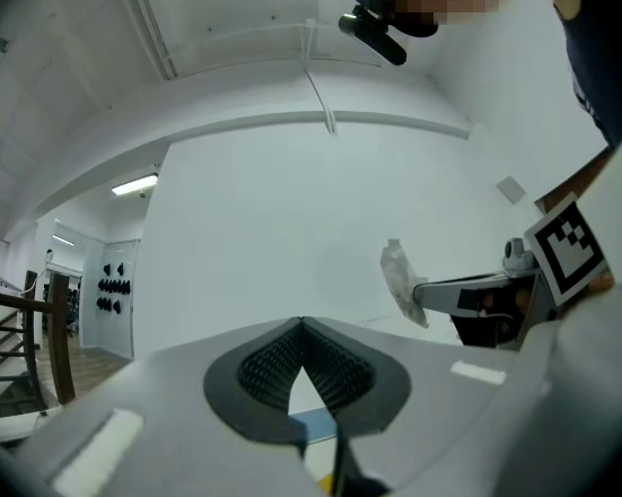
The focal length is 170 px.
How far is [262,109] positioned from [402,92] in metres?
1.22

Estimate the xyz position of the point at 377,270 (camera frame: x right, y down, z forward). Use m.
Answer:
(0.265, 0.089, 0.655)

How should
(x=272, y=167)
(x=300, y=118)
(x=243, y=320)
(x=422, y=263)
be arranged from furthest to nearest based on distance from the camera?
(x=300, y=118) > (x=272, y=167) > (x=422, y=263) > (x=243, y=320)

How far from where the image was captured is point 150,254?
61.4 centimetres

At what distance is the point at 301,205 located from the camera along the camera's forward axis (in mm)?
720

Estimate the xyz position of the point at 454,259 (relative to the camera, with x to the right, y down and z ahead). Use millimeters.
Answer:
(684, 61, 685)

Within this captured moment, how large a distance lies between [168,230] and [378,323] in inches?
38.98

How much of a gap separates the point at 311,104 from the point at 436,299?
120.6cm

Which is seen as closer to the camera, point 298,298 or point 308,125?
point 298,298

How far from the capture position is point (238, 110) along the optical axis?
0.83 meters

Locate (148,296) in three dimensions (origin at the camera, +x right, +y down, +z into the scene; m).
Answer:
(-0.713, 0.228, 0.563)

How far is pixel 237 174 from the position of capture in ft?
2.46

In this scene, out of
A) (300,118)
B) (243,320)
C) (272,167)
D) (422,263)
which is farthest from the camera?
(300,118)

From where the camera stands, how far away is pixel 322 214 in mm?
712

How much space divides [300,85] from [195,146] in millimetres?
912

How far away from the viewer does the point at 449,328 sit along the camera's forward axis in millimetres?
592

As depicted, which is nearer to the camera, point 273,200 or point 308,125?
point 273,200

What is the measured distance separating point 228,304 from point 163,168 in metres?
0.91

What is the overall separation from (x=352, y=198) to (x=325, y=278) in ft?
1.25

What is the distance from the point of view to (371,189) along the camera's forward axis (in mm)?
764

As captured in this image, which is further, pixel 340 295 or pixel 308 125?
pixel 308 125

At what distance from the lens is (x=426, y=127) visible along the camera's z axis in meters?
0.95

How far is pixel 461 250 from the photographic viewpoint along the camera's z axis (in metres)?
0.70
